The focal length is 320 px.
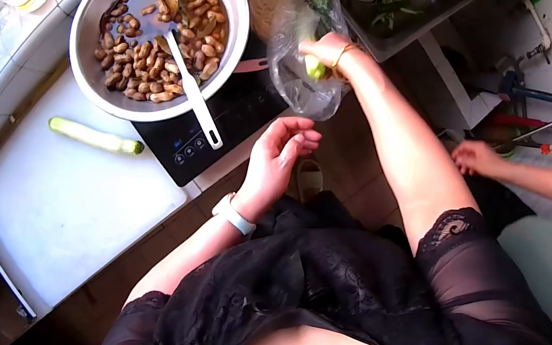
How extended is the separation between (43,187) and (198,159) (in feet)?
1.371

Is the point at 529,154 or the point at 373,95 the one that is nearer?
the point at 373,95

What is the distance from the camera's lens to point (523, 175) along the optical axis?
0.555 m

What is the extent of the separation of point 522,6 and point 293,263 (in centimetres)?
130.4

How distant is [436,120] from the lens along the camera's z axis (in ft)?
5.091

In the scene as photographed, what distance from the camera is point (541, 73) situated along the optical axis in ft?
3.116

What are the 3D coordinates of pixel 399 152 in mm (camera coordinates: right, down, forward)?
(153, -25, 371)

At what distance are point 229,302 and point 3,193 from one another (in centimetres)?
76.4

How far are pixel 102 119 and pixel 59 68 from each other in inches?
7.22

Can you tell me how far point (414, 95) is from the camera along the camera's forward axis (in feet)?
5.288

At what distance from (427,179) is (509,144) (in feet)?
4.468

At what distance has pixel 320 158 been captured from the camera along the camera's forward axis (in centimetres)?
139.1

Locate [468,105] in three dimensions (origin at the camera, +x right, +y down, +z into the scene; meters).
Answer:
(0.836, -0.288, 1.170)

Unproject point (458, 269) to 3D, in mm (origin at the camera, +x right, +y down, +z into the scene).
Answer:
(169, 89, 247)

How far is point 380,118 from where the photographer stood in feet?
1.286

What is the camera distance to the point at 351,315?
24.7 centimetres

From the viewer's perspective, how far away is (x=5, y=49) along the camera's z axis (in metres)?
0.440

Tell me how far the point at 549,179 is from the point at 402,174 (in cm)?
48.4

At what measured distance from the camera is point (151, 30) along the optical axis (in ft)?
1.706
